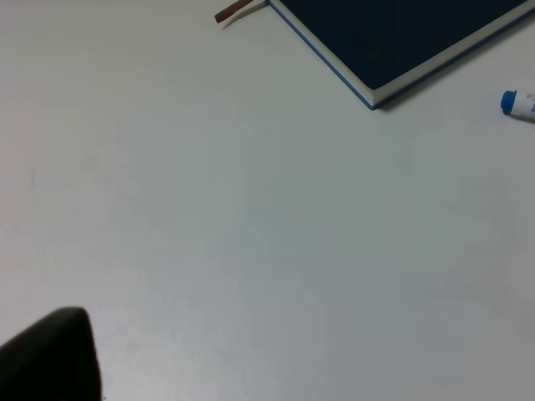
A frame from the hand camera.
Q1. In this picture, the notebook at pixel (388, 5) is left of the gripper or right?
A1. Right, as far as I can tell.

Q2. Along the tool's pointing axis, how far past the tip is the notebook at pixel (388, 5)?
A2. Approximately 38.8 centimetres.

